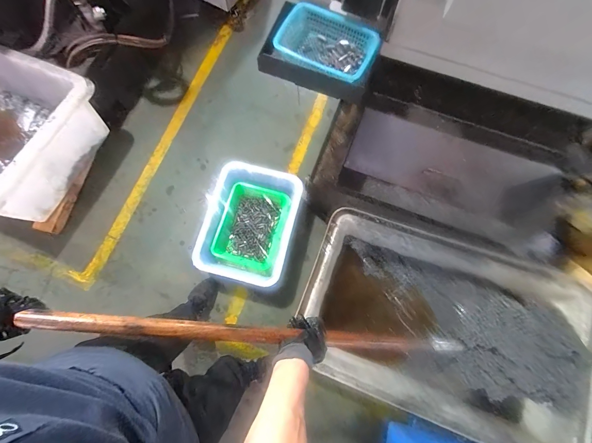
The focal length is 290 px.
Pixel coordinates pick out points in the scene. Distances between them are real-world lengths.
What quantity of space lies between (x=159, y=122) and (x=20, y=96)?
637 millimetres

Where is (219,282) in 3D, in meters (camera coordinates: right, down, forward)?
(-0.326, 0.262, 1.263)

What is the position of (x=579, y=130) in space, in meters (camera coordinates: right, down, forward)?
(0.884, -0.283, 0.917)

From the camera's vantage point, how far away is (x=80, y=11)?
119.4 centimetres

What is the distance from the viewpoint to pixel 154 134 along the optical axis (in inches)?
60.97

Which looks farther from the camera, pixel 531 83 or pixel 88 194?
pixel 88 194

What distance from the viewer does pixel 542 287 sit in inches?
41.87

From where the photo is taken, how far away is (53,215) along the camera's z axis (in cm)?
131.6

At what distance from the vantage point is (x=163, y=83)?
1.506 meters

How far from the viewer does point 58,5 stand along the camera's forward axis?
114.3 centimetres

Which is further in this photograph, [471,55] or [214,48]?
[214,48]

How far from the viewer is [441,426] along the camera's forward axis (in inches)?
39.98

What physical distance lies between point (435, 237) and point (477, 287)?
243 millimetres

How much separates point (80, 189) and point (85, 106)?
1.265 feet

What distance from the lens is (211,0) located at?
5.289 ft

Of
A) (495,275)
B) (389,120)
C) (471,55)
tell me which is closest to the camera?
(471,55)

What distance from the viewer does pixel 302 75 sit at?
0.765 metres

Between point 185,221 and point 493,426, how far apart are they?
1.445 metres

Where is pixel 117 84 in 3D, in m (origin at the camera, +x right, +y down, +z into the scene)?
(-0.853, -0.656, 1.406)

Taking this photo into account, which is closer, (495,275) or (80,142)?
(495,275)

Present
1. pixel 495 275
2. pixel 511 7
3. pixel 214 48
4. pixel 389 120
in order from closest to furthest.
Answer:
pixel 511 7, pixel 389 120, pixel 495 275, pixel 214 48

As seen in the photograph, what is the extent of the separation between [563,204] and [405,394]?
0.858 metres

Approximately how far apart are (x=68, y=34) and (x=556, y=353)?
194.1 centimetres
